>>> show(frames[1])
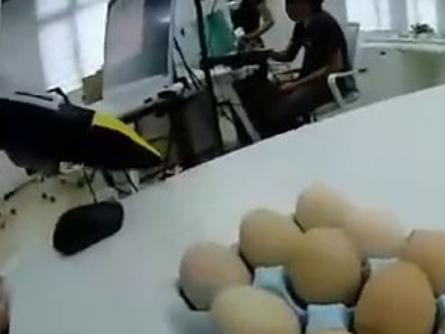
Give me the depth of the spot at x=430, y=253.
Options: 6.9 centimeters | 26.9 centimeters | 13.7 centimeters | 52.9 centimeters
13.7 centimeters

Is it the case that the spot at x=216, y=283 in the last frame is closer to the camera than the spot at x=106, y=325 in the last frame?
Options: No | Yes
Yes

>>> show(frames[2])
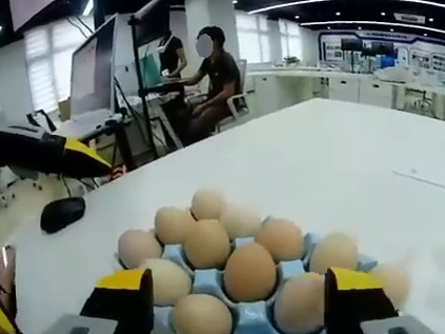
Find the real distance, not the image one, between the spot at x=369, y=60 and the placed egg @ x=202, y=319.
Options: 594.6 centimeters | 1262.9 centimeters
594.6 centimeters

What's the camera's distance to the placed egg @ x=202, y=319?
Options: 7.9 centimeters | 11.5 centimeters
11.5 centimeters

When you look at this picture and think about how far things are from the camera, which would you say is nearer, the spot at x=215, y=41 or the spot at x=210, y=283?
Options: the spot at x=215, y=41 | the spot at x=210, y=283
the spot at x=210, y=283

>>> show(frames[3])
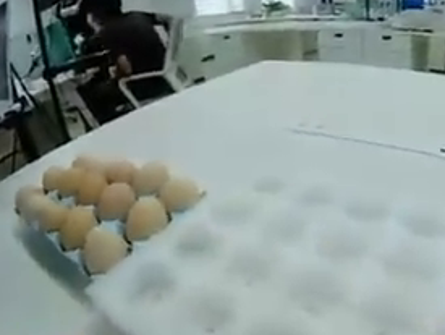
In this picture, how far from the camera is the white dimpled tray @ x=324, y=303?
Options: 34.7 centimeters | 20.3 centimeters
20.3 centimeters

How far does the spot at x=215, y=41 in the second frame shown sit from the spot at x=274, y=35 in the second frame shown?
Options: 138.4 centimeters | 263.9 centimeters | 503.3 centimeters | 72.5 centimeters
503.3 centimeters

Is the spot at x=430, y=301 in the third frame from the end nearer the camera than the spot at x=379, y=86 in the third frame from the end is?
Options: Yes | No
Yes

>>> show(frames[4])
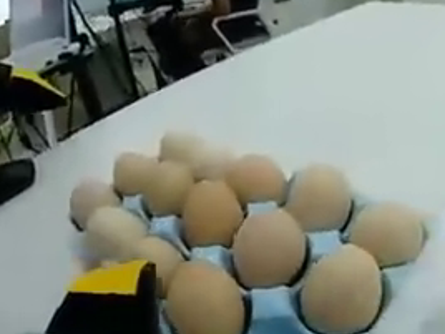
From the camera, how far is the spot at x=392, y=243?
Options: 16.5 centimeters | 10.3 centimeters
16.5 centimeters

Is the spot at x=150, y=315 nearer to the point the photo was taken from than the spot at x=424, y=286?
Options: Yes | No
Yes

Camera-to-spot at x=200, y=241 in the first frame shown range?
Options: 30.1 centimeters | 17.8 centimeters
30.1 centimeters

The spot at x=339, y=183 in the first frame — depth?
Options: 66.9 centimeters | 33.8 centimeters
33.8 centimeters

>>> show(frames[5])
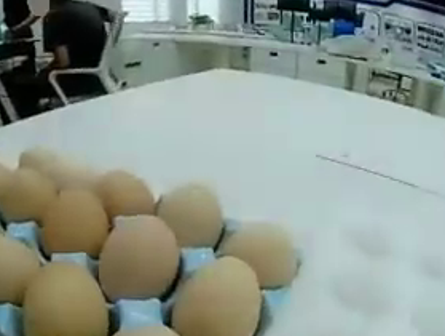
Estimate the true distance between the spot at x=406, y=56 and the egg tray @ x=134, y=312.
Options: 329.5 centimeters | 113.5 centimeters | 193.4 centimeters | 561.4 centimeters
329.5 centimeters

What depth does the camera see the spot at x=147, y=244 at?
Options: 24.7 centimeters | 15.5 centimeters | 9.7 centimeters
15.5 centimeters

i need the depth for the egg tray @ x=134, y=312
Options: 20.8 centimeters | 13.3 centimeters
13.3 centimeters

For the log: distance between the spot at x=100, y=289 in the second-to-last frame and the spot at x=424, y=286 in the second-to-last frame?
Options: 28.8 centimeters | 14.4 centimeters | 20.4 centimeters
14.4 centimeters

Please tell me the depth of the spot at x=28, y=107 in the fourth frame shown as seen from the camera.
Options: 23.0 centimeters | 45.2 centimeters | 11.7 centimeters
23.0 centimeters

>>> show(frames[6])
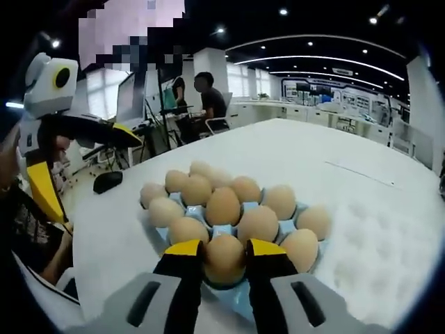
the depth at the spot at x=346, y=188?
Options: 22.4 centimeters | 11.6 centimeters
22.4 centimeters

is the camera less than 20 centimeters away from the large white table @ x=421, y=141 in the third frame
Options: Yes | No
No

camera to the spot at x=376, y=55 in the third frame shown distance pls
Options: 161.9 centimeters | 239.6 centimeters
239.6 centimeters

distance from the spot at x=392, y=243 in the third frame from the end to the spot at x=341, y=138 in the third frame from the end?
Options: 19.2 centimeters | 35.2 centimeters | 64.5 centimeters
19.2 centimeters

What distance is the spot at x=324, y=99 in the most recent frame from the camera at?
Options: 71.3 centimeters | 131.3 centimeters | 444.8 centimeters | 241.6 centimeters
241.6 centimeters

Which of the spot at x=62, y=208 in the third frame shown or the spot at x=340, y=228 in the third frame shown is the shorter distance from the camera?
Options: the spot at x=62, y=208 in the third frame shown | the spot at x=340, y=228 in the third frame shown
the spot at x=340, y=228 in the third frame shown

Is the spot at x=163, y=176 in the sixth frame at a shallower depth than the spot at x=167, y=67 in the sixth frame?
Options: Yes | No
Yes

